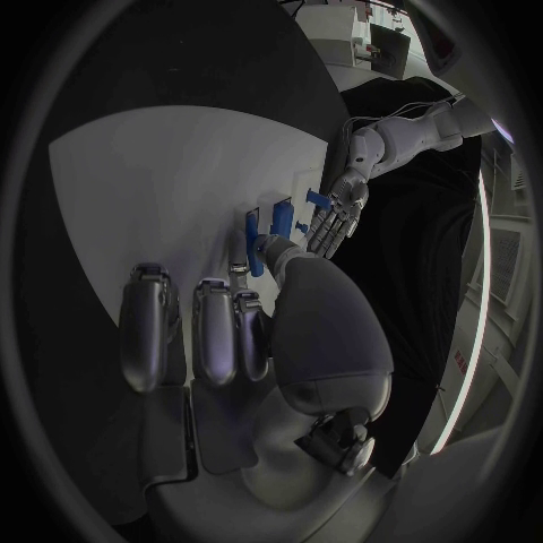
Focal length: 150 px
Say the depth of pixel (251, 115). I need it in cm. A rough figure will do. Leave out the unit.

11

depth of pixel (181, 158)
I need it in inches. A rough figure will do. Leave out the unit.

3

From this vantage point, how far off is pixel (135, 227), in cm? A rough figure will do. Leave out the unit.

7

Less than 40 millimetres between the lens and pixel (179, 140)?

no

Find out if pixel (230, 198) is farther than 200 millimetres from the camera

no

